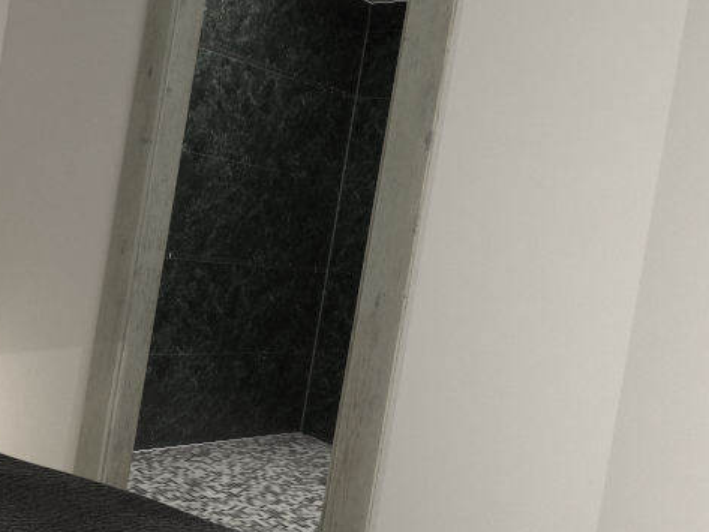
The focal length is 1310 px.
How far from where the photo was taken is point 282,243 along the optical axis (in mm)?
7960

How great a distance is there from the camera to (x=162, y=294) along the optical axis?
7042 millimetres

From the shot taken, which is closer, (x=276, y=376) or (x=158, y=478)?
(x=158, y=478)

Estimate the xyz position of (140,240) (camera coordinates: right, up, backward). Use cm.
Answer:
(-83, 10, -513)

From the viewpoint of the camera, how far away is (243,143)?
7.45 m

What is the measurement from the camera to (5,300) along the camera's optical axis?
223 inches

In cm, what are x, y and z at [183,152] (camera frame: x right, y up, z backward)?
(-90, 60, -700)

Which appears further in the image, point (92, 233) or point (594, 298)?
point (92, 233)

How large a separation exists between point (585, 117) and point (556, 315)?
0.62 metres

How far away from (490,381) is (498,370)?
0.04 metres

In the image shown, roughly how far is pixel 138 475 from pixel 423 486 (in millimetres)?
2619

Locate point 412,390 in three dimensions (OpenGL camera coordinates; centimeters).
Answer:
(19, -41, -426)

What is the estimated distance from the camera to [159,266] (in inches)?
206

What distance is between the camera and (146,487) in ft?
20.5

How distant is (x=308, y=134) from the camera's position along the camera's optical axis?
315 inches

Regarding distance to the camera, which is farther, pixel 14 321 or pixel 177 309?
pixel 177 309

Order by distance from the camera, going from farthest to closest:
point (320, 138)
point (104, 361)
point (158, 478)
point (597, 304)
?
point (320, 138), point (158, 478), point (104, 361), point (597, 304)

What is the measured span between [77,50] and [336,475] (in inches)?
86.8

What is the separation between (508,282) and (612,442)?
0.60m

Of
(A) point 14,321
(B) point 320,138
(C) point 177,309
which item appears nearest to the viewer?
(A) point 14,321

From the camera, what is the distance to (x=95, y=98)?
17.7 feet

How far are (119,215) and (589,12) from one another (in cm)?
211

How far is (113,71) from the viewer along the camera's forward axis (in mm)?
5322
